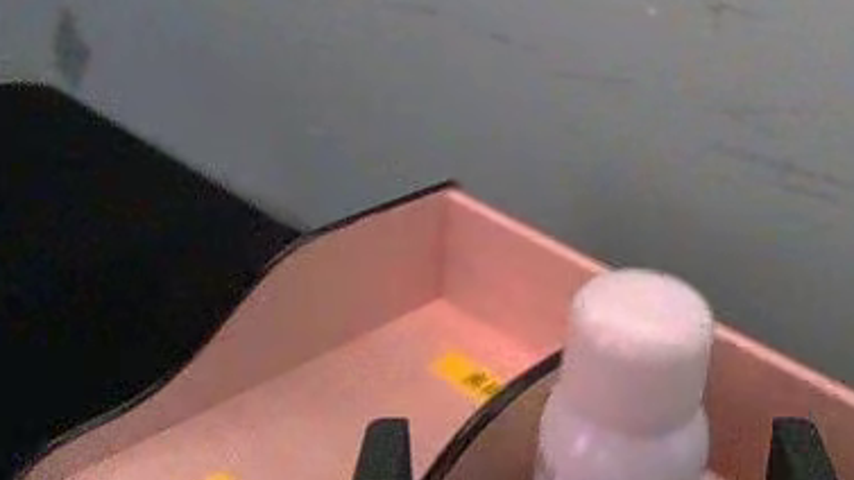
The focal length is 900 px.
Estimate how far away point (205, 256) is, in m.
0.575
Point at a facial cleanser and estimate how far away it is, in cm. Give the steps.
Position in the image: (619, 465)
Edges: (538, 439), (706, 460)
Span in the image = √((706 - 538)² + (460 - 439)²) = 169 px
True span ≈ 4.3 cm
Distance = focal length · true span / span in the image = 900 · 4.3 / 169 = 22.9 cm
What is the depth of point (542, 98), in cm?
44.8
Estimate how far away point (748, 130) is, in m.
0.379
